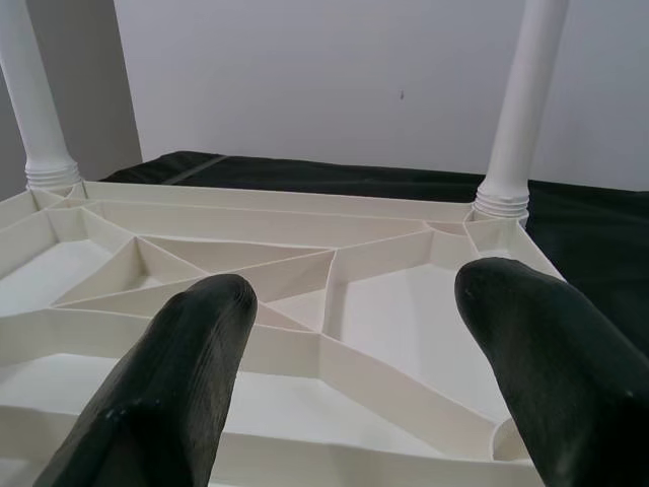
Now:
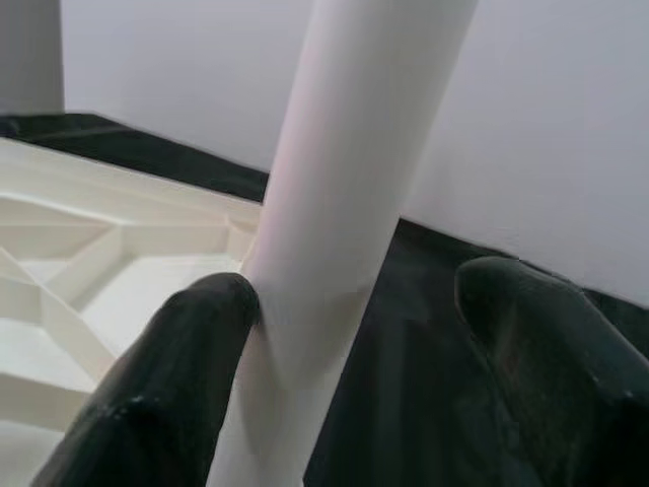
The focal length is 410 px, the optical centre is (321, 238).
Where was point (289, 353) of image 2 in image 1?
out of view
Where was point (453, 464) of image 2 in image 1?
out of view
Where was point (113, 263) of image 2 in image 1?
[330, 294]
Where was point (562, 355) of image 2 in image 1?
on the gripper
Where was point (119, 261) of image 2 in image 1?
[334, 290]
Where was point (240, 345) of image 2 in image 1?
on the gripper
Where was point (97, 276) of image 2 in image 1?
[327, 311]
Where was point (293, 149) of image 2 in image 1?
moved
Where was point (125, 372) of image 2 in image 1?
on the gripper
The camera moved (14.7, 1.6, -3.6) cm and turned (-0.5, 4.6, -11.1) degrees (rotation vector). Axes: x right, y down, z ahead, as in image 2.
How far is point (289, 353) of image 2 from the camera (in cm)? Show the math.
Match in image 1: out of view, so can't triangulate
Depth ≈ 9.7 cm
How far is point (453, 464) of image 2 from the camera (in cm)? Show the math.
Match in image 1: out of view, so can't triangulate
Depth ≈ 26.3 cm
